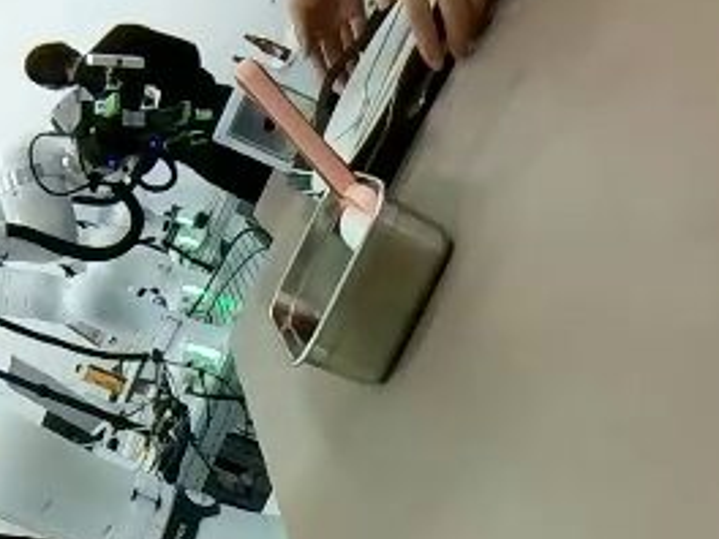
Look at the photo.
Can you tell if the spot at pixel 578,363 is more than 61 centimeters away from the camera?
No.

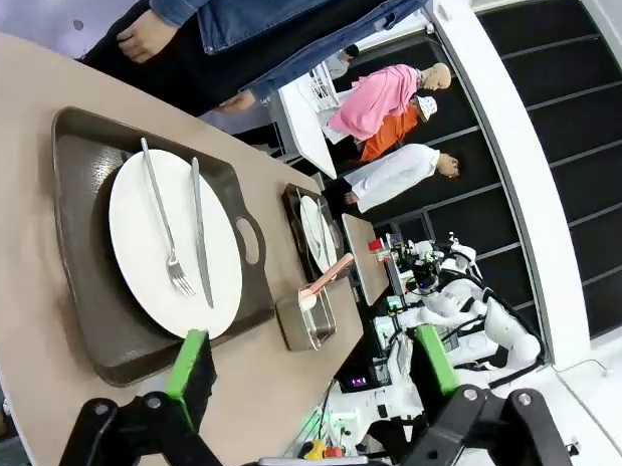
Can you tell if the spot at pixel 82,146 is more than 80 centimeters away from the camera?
No.

